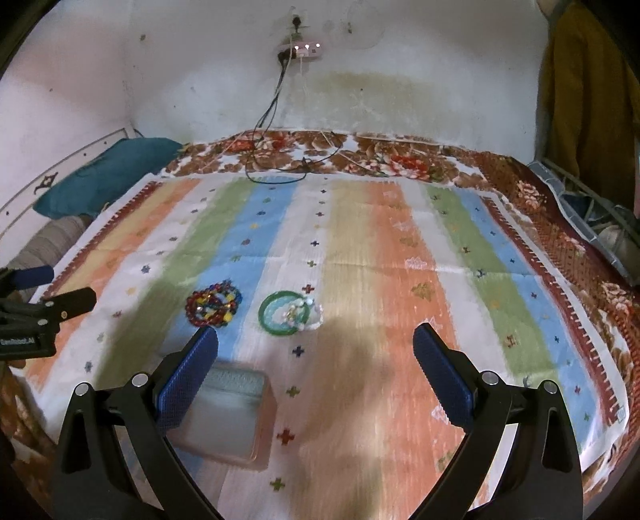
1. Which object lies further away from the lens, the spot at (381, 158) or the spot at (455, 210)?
It's the spot at (381, 158).
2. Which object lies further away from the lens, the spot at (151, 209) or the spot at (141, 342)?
It's the spot at (151, 209).
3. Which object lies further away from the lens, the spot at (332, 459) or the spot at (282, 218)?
It's the spot at (282, 218).
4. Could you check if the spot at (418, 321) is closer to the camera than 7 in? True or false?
false
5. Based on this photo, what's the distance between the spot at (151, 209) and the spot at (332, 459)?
Close to 29.8 in.
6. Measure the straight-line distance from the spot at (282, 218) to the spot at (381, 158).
~19.1 in
